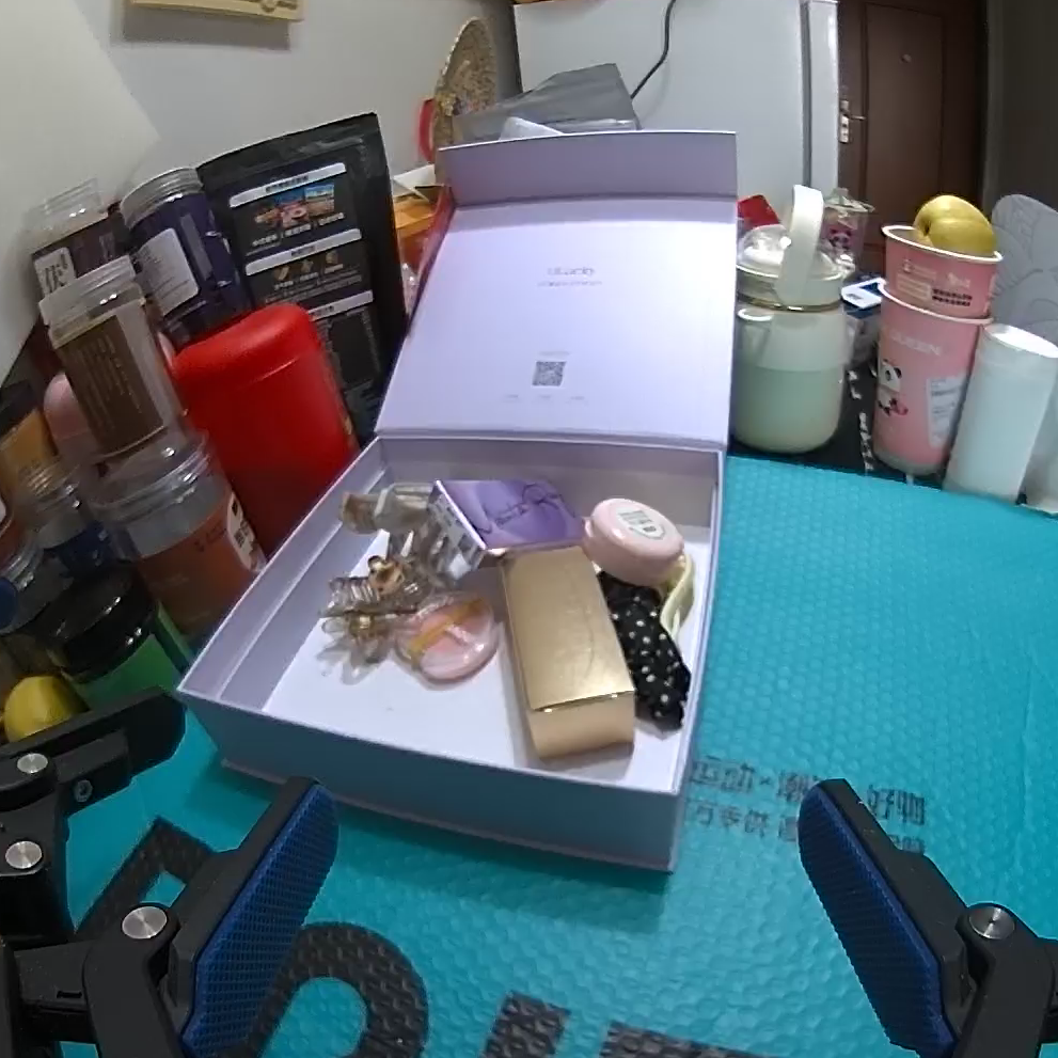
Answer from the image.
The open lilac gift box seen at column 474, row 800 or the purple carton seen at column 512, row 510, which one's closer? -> The open lilac gift box.
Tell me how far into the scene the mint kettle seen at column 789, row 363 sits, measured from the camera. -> 40.5 cm.
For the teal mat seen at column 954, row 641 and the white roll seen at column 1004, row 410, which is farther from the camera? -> The white roll.
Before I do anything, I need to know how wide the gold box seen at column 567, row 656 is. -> 4.6 cm.
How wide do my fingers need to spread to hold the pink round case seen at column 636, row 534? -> 5.2 cm.
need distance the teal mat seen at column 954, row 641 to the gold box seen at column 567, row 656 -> 21.2 cm.
